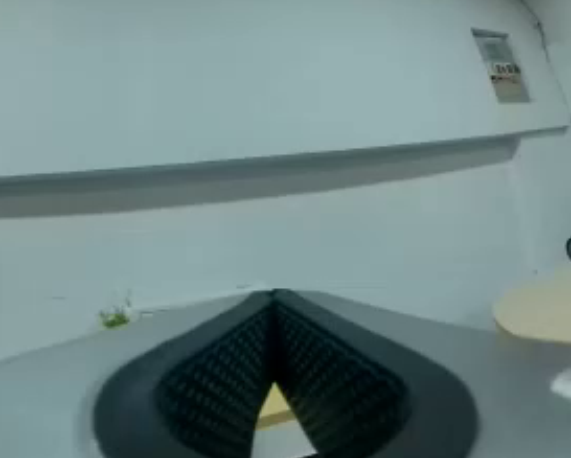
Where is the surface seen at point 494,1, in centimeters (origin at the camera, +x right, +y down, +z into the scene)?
(166.9, -162.2, 176.9)

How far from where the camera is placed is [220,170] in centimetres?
136.0

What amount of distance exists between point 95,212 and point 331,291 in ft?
3.600

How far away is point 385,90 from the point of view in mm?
1426

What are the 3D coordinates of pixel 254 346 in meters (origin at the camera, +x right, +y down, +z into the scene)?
(-0.010, 0.041, 0.111)

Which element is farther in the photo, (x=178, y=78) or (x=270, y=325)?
(x=178, y=78)

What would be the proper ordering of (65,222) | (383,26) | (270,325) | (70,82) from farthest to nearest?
(383,26) > (65,222) > (70,82) > (270,325)

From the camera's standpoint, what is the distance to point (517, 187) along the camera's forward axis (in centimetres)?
185.9

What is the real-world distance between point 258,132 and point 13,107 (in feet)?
3.465

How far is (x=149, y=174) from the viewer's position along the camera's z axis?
127.6 cm

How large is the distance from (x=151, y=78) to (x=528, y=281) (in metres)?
2.459

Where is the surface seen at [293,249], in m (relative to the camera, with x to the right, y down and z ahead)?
(0.038, 0.095, 1.444)

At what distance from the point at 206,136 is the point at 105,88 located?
47.6 cm

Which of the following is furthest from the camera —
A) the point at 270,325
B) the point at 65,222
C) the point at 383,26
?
the point at 383,26

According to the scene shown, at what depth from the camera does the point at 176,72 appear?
1.157m

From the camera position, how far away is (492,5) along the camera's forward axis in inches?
69.04

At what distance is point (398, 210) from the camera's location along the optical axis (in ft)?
5.229

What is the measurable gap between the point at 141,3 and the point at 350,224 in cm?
145.4

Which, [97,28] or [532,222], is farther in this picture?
[532,222]

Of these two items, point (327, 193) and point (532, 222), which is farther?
point (532, 222)

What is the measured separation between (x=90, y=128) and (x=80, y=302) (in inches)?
28.51

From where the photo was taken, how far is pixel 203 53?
3.896 feet

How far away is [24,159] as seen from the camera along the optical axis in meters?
0.996
